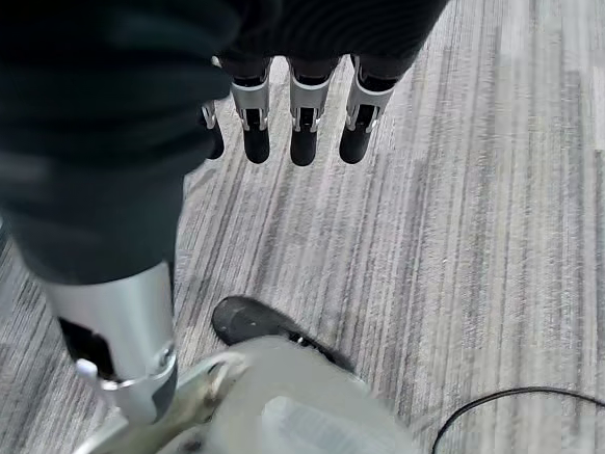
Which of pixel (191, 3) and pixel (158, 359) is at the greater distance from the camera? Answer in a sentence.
Pixel (158, 359) is the farther one.
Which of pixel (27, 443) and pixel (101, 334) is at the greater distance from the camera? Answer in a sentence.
Pixel (27, 443) is the farther one.
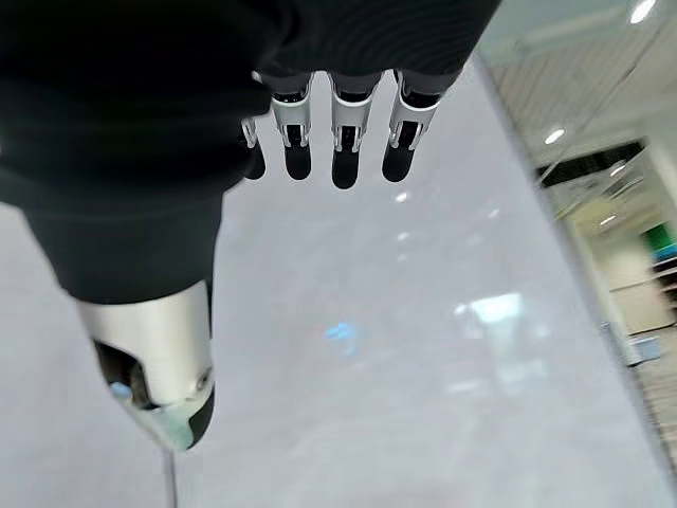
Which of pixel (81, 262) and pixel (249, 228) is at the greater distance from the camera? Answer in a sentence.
Pixel (249, 228) is the farther one.
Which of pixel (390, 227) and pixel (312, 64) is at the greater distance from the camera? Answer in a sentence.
Pixel (390, 227) is the farther one.
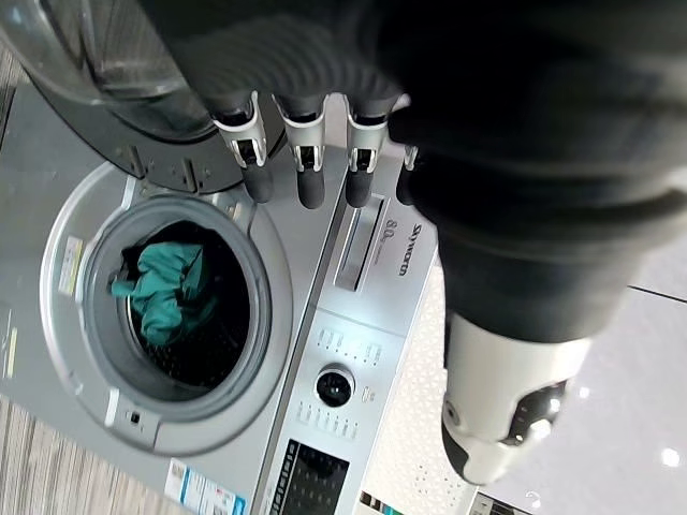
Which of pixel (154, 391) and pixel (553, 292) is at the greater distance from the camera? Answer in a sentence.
Pixel (154, 391) is the farther one.
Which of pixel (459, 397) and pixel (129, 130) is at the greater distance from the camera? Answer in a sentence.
Pixel (129, 130) is the farther one.
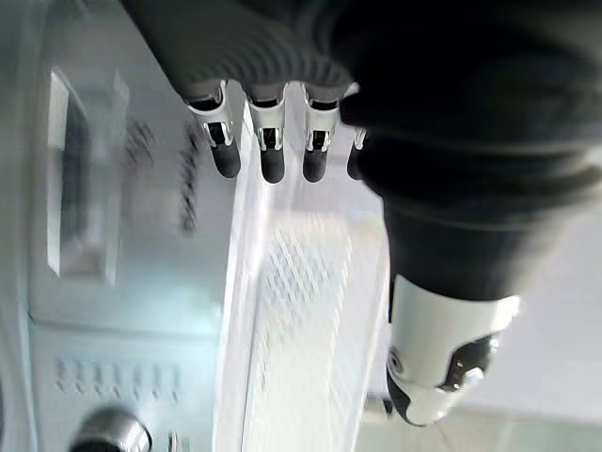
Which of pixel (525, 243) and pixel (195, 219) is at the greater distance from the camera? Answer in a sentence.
Pixel (195, 219) is the farther one.
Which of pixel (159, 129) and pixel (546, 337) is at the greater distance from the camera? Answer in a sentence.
Pixel (546, 337) is the farther one.
